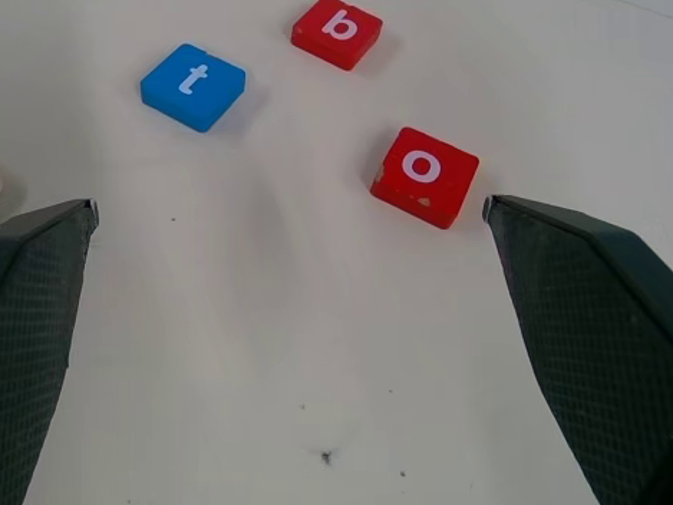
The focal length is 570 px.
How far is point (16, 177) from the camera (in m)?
0.20
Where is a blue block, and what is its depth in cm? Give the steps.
Position in the image: (193, 86)
Edges: (155, 67), (230, 105)
Size in pixels = sqrt((230 - 155)^2 + (105 - 67)^2) = 84 px
True size ≈ 3.5 cm
Distance = focal length * true size / size in pixels = 570 * 3.5 / 84 = 23.8 cm
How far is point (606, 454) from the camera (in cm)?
7.0
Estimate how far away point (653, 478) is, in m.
0.06
